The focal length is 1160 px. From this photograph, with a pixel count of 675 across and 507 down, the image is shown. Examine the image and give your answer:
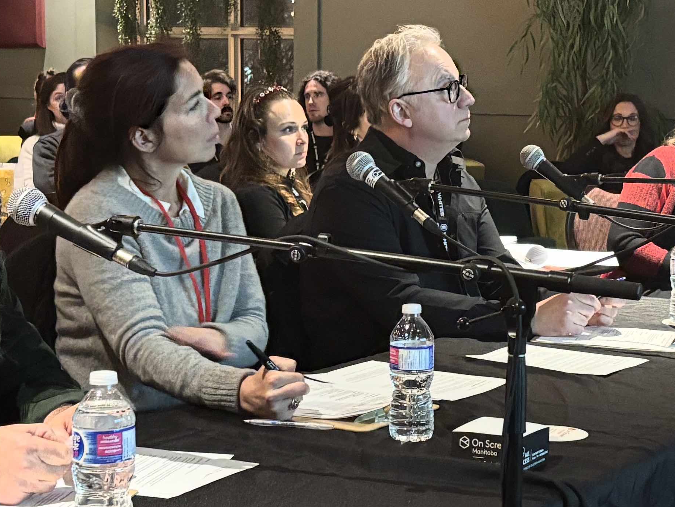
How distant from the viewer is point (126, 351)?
2159 mm

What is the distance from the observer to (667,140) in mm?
4372

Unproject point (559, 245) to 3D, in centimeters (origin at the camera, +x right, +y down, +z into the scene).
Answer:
(112, -4, 598)

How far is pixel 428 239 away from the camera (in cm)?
285

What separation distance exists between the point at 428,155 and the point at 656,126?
4.46m

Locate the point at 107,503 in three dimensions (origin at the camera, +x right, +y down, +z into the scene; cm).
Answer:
(-27, 29, 134)

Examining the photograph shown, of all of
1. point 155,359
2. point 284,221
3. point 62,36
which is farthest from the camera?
point 62,36

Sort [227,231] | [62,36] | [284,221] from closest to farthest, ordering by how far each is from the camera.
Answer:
[227,231], [284,221], [62,36]

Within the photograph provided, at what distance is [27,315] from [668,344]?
1.40 metres

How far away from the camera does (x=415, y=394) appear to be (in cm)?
190

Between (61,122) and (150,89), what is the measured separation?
4459 millimetres

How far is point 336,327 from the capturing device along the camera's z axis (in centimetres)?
278

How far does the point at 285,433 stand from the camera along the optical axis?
71.7 inches

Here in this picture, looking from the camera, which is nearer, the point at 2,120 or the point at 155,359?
the point at 155,359

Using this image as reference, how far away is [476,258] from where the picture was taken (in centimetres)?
143

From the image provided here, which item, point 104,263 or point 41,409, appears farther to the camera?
point 104,263

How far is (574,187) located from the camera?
214cm

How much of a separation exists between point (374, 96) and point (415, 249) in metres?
0.41

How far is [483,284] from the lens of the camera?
3.13 meters

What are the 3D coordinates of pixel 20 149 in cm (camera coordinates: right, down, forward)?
(-206, -68, 744)

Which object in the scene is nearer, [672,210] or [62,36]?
[672,210]

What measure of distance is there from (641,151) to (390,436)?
16.3ft

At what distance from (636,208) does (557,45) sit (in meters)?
4.98
